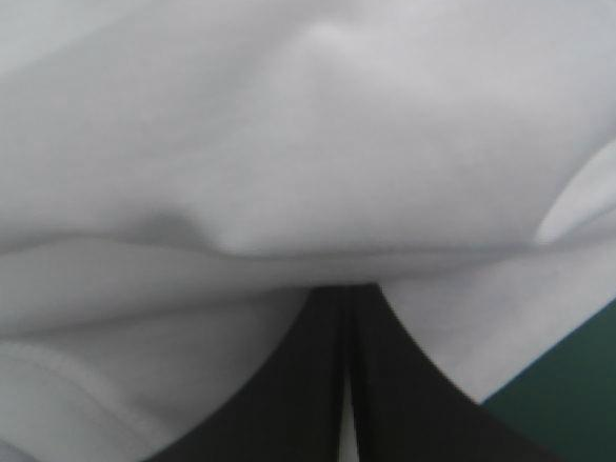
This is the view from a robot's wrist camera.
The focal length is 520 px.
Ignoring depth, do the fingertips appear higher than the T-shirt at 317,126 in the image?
No.

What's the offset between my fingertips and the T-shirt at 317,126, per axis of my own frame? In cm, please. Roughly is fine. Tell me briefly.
To get to the T-shirt at 317,126: 1 cm left, 4 cm up and 1 cm forward.

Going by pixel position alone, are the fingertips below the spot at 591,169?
Yes.

